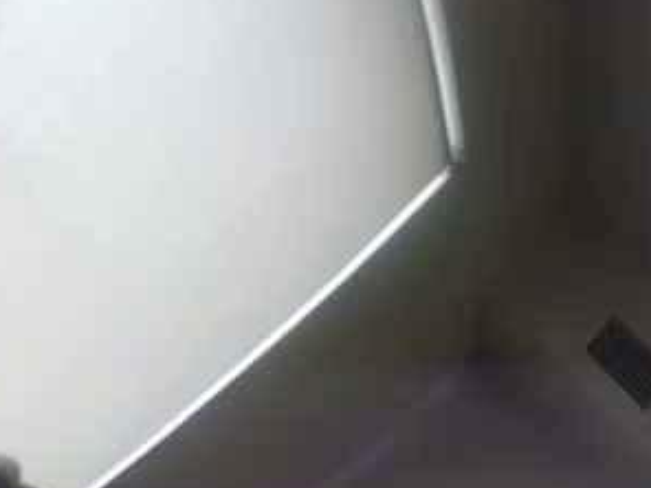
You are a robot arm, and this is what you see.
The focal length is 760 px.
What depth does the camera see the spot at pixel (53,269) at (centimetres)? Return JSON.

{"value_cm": 94.0}

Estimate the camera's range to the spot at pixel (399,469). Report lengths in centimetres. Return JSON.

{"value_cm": 208.8}

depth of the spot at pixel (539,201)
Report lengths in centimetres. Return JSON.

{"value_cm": 186.4}

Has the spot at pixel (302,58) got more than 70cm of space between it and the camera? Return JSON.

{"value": true}

